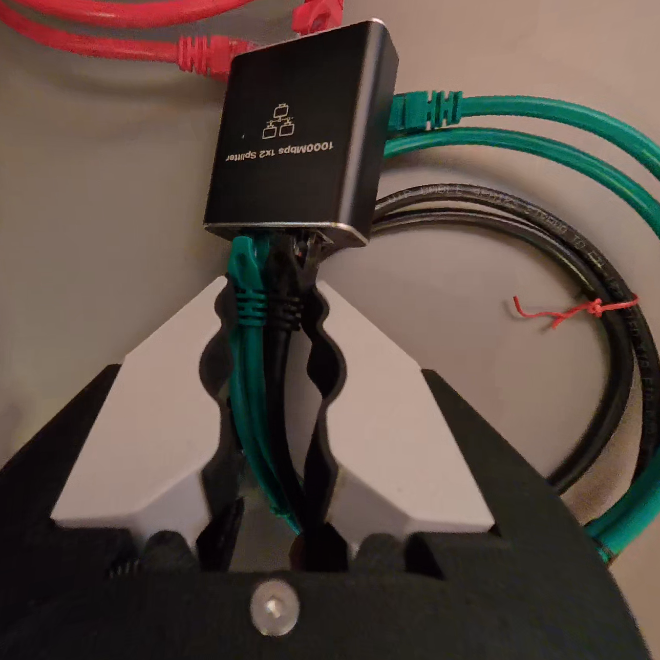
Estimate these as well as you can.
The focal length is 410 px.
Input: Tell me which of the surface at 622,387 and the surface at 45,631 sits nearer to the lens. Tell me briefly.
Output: Looks like the surface at 45,631.
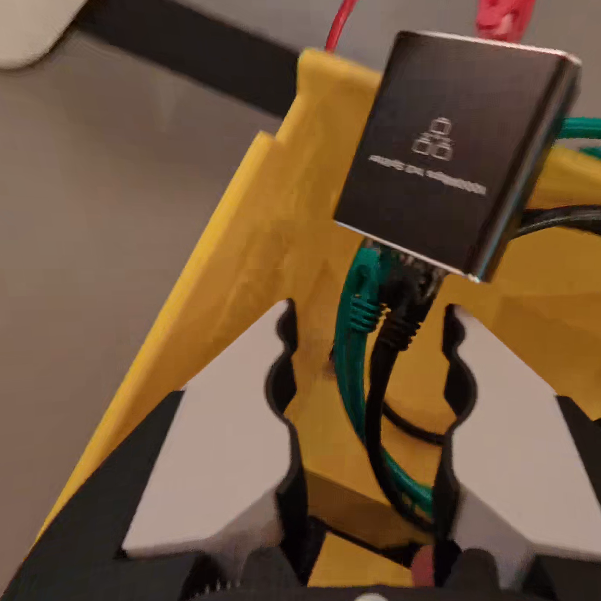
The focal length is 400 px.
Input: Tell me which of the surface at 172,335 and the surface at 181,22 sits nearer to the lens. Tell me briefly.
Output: Looks like the surface at 172,335.
